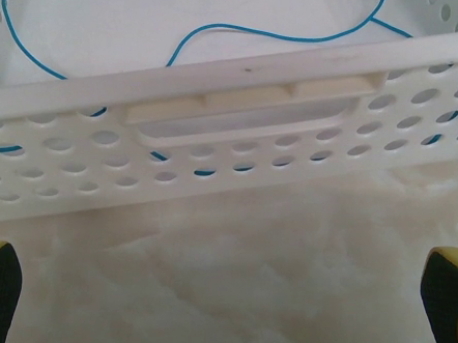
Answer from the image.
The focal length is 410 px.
Operator: How far is the fingertip position from the white basket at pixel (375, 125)? [cm] Round it.
Robot: 8 cm.
